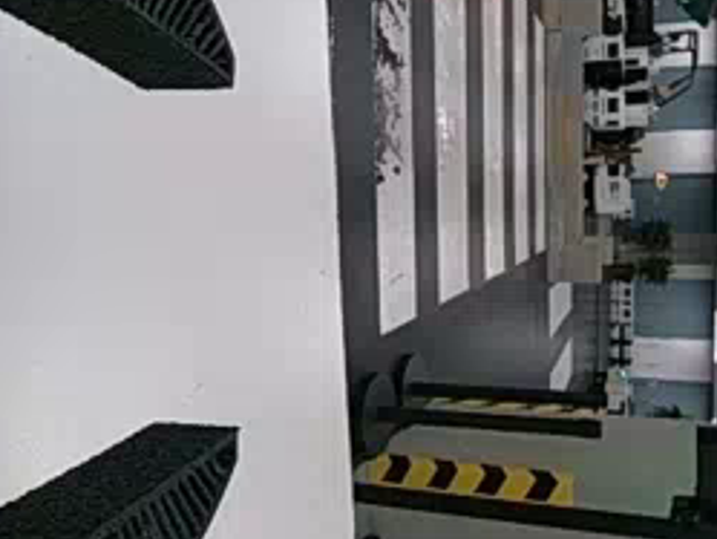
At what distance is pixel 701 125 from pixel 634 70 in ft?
11.717

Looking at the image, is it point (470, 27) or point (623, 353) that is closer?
point (470, 27)

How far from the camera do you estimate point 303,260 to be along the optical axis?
0.587 m

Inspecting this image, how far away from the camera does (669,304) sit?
1156.3 cm

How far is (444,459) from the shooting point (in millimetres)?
2482

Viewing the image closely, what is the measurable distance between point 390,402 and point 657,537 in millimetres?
1382

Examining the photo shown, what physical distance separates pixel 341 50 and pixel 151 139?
1945 mm

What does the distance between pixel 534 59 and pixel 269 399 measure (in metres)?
5.588

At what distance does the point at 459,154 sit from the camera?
3513 millimetres

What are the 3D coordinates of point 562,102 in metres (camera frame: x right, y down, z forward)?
(2.337, -1.921, 6.849)

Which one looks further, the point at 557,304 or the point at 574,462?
the point at 557,304

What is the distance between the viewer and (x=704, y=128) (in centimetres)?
1122.5

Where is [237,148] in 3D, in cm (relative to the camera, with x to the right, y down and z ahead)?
(-9.0, -9.3, 50.1)

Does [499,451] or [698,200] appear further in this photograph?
[698,200]

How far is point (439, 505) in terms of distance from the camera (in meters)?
1.546

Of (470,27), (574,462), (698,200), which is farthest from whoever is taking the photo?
(698,200)

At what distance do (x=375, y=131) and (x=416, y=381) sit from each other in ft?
3.719

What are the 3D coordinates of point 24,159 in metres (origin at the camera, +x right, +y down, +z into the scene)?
(-0.168, -0.057, 0.351)

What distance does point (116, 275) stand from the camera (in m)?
0.404

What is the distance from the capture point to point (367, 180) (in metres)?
2.439

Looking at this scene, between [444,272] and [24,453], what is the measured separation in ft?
9.932

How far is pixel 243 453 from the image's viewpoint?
0.511 meters

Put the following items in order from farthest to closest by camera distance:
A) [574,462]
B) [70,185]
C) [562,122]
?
1. [562,122]
2. [574,462]
3. [70,185]
